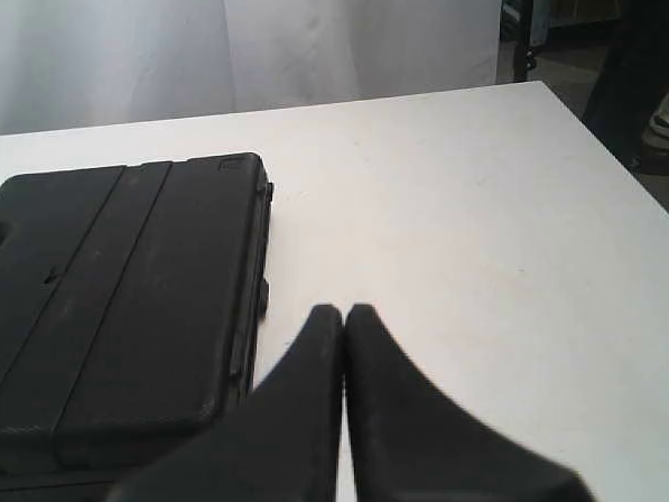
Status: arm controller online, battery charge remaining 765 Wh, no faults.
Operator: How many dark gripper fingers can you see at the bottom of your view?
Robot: Two fingers.
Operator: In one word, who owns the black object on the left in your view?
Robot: Unknown
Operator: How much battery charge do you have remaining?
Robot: 765 Wh.
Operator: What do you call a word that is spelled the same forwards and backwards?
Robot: A word that reads the same in both directions is called a palindrome.
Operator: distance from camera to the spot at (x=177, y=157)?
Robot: 58.5 cm
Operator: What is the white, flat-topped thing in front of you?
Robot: A table.
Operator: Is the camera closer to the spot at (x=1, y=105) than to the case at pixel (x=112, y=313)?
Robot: nope
